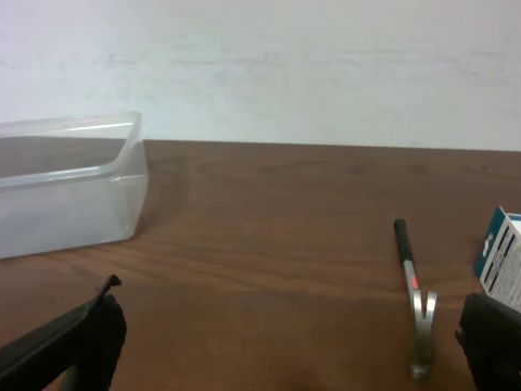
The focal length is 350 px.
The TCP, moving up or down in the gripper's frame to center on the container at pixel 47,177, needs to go 0.05 meters down.
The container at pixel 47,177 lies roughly 0.33 meters from the fingertips.
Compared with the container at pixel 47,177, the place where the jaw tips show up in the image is lower.
